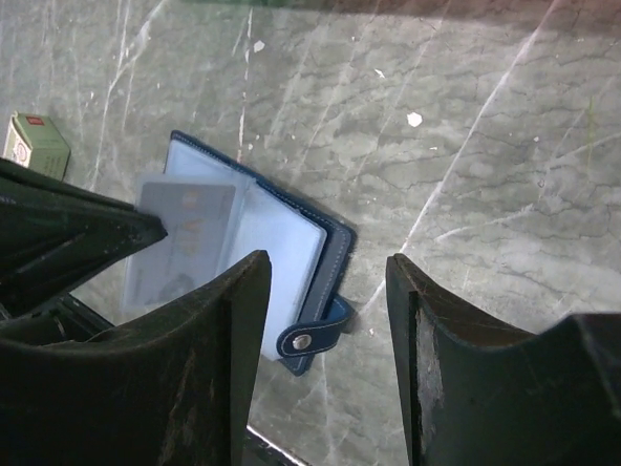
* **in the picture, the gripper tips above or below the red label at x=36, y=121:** below
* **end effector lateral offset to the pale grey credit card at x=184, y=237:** 9 centimeters to the left
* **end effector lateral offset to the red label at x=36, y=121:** 30 centimeters to the left
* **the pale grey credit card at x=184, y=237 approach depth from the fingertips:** 6 centimeters
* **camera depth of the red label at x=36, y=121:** 40 centimeters
